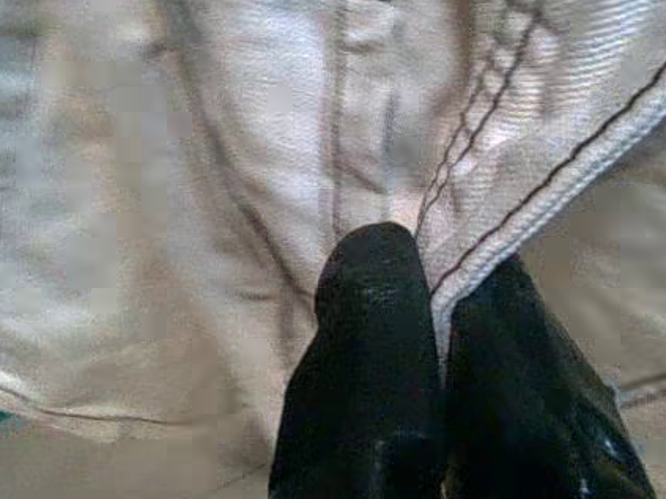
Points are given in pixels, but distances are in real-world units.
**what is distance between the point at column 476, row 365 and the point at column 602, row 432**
14 millimetres

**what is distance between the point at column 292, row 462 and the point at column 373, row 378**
11 millimetres

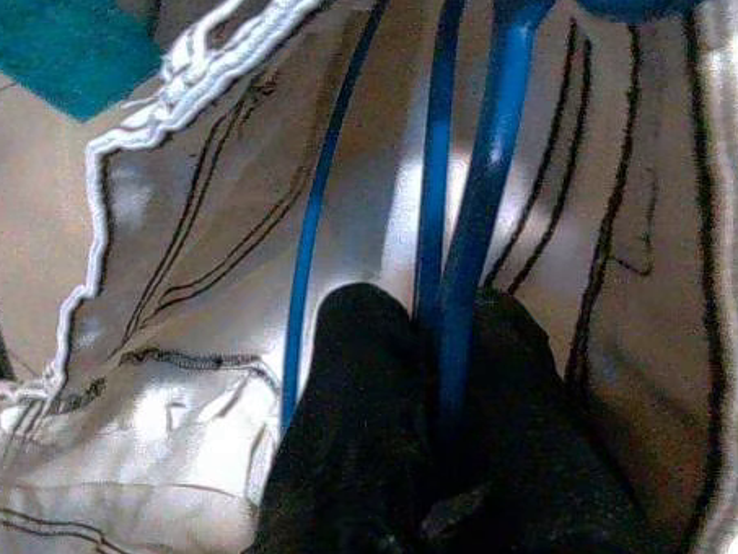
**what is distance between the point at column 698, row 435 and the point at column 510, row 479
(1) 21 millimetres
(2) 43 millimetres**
1

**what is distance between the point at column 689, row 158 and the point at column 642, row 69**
10 millimetres

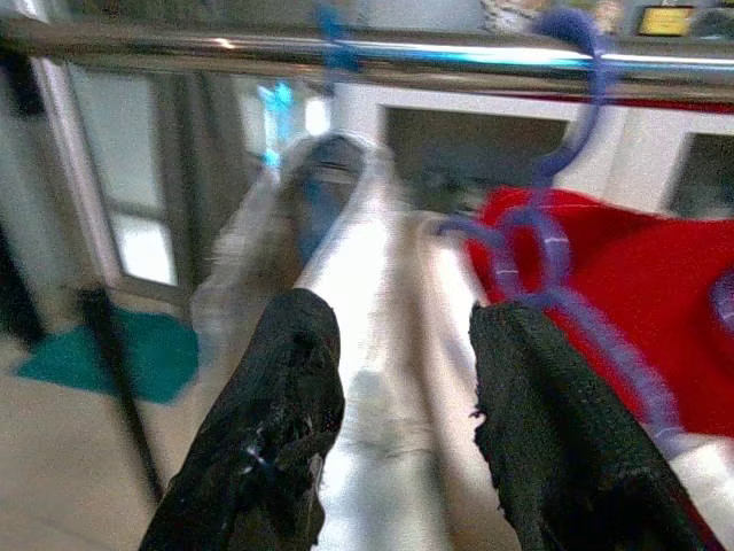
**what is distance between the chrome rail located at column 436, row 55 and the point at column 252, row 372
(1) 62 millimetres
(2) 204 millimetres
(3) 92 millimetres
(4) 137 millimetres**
4

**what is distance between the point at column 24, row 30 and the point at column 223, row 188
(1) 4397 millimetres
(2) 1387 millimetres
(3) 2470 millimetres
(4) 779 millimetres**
4

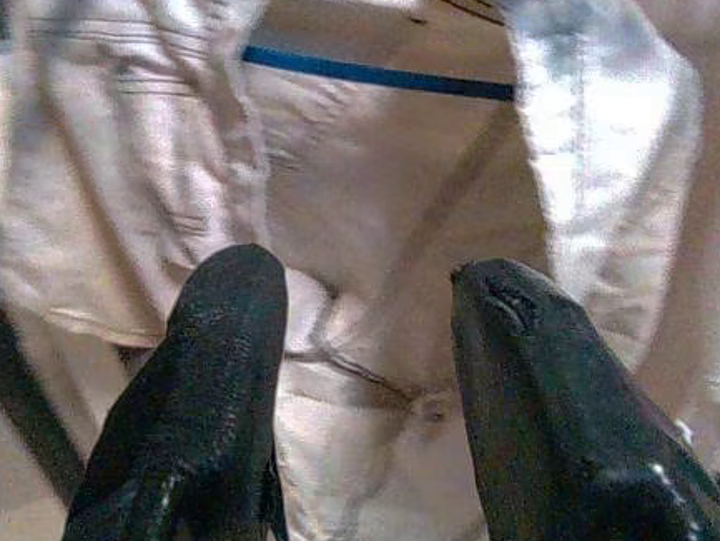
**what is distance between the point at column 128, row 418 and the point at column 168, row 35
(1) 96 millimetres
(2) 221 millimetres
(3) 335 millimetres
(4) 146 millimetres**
2

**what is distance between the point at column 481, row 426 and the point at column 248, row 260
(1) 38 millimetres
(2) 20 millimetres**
1

